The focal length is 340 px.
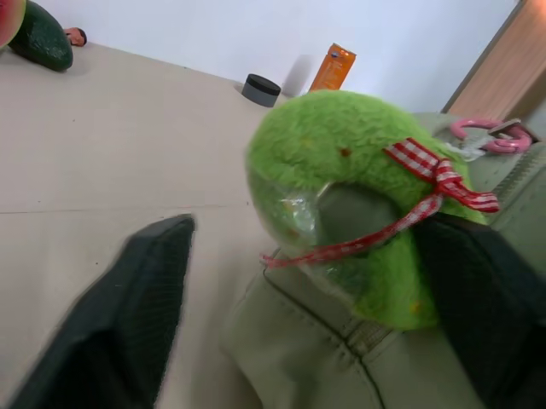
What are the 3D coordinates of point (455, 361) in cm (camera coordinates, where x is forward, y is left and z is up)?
(8.4, -4.6, -4.0)

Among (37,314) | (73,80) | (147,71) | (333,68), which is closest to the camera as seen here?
(37,314)

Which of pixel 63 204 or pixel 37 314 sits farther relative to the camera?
pixel 63 204

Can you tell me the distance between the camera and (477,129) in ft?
0.38

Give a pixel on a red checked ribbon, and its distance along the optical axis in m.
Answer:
[435, 175], 0.086 m

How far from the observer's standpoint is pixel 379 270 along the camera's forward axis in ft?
0.30

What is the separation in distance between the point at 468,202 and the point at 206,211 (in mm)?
206

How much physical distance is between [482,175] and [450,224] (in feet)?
0.12

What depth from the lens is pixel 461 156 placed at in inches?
4.21

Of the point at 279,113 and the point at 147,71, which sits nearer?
the point at 279,113

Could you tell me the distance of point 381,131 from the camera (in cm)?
9.1

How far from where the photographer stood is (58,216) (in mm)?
195

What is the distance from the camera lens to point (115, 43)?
477 millimetres

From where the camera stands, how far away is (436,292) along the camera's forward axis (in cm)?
8.4

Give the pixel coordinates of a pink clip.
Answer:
(482, 135)

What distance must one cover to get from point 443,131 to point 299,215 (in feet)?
0.21

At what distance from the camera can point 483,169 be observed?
109mm

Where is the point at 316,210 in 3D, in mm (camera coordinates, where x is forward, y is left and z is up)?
(95, -11, -1)
